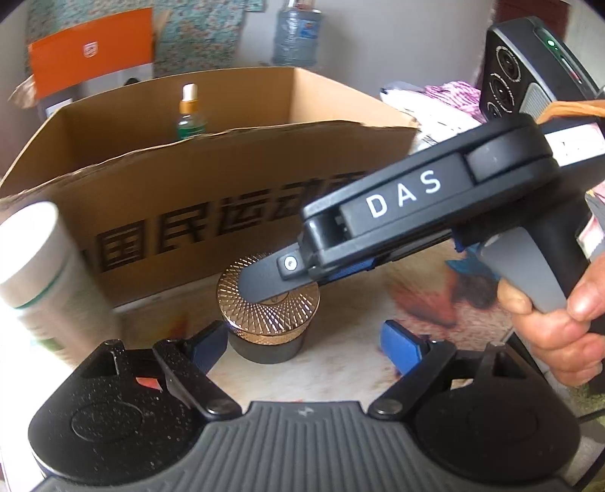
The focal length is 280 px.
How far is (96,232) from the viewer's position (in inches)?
5.20

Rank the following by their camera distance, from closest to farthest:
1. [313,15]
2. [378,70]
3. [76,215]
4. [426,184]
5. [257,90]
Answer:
[426,184], [76,215], [257,90], [313,15], [378,70]

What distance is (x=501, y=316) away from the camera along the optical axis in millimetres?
224

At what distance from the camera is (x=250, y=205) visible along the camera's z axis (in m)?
0.186

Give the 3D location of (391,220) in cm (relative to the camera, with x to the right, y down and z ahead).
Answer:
(2.3, -1.0, 7.3)

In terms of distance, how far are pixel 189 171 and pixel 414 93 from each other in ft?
2.135

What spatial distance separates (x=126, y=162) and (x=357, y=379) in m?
0.189

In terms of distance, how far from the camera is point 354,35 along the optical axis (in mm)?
1493

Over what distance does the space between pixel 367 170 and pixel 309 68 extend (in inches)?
62.02

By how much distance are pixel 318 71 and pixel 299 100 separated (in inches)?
56.45

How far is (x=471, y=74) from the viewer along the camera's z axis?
2074 mm

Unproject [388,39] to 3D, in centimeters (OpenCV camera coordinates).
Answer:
(63.2, -165.0, 158.1)

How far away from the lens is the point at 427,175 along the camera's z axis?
2.65 inches

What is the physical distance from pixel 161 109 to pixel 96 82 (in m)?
0.753

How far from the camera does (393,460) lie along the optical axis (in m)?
0.043

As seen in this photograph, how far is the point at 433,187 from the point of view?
67 mm

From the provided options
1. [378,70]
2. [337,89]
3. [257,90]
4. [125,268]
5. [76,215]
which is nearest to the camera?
[76,215]

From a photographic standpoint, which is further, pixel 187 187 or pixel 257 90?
pixel 257 90

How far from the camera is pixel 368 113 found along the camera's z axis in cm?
25.3

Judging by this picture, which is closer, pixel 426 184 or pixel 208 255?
pixel 426 184

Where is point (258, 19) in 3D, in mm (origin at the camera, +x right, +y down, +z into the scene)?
(-270, -1418, 1215)

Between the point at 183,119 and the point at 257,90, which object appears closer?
the point at 183,119

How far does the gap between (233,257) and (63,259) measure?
0.441 feet
